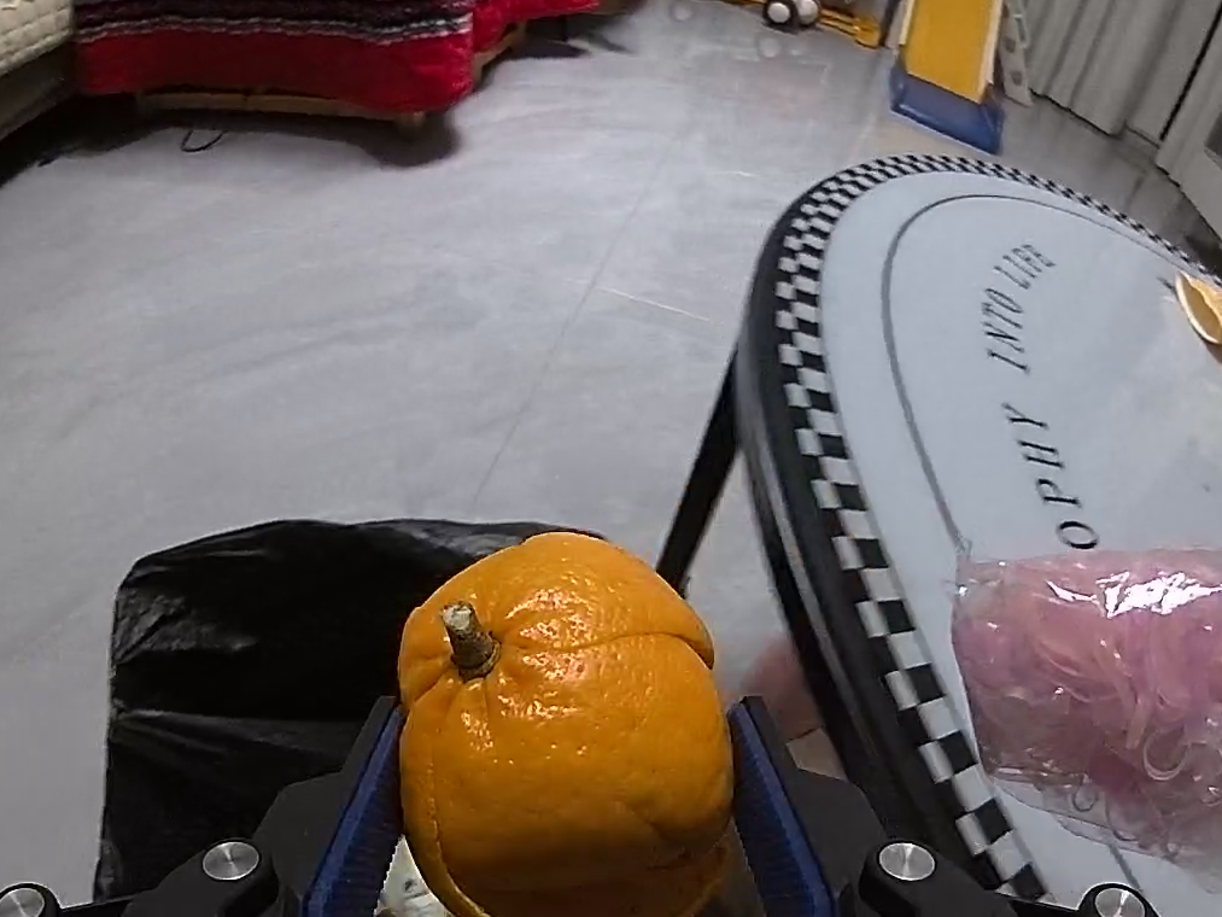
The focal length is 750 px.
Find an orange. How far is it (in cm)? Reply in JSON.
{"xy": [566, 739], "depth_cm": 9.4}
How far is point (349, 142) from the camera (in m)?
1.203
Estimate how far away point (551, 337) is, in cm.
92.7
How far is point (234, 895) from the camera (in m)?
0.067
